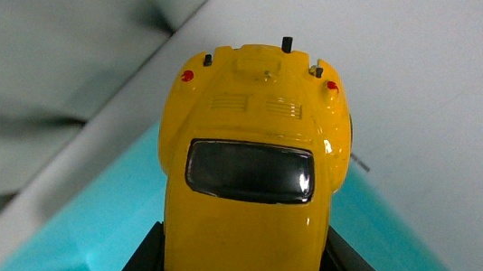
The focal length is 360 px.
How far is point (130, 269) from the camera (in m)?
0.075
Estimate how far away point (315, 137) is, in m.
0.075
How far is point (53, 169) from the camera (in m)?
0.366
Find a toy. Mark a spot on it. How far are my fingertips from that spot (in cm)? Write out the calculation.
Where the fingertips would meet: pixel (232, 225), depth ≈ 10.2 cm
Toy: pixel (251, 199), depth ≈ 7.4 cm
Ahead = object depth − fingertip depth = 7.4 − 10.2 = -2.8 cm
Right of the fingertips ≈ 0.2 cm
Down from the fingertips ≈ -1.1 cm
Straight-line distance = √(ahead² + right² + down²) = √((-2.8)² + 0.2² + (-1.1)²) = 3.0 cm
